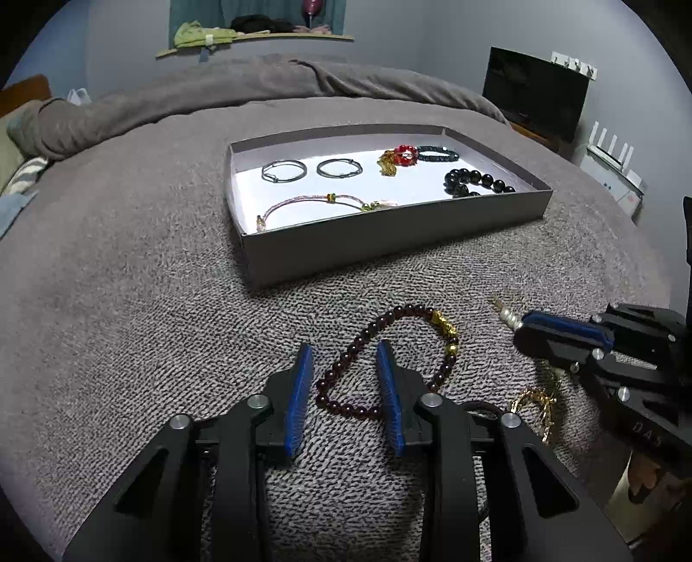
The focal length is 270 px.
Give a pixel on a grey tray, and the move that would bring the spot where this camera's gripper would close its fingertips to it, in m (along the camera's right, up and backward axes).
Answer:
(389, 235), offset (0.025, 0.064, -0.021)

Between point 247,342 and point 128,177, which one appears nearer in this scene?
point 247,342

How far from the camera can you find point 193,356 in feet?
0.349

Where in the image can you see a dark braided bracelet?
(437, 152)

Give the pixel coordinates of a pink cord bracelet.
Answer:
(331, 198)

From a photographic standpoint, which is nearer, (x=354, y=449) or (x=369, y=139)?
(x=354, y=449)

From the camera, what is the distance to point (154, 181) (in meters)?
0.240

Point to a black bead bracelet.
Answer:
(478,182)

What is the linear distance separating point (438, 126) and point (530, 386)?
0.349m

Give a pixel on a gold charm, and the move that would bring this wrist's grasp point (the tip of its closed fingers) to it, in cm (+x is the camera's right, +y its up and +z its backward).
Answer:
(445,326), offset (5.0, 1.4, 0.4)

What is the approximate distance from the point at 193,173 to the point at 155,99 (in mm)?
563

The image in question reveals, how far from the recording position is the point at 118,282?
136 mm

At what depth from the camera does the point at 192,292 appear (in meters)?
0.135

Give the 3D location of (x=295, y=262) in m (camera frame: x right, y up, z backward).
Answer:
(-0.026, 0.012, -0.137)

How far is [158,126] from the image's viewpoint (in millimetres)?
439

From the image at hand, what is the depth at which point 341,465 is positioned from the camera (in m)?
0.081

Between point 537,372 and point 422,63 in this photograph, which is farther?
point 422,63

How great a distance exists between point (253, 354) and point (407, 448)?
3.04 inches

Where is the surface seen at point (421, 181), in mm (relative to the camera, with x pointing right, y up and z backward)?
(77, 106, -250)

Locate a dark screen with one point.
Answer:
[534, 93]

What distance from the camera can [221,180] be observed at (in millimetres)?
237

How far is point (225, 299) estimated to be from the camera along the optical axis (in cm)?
13.3

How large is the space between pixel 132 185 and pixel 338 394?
1.120 ft
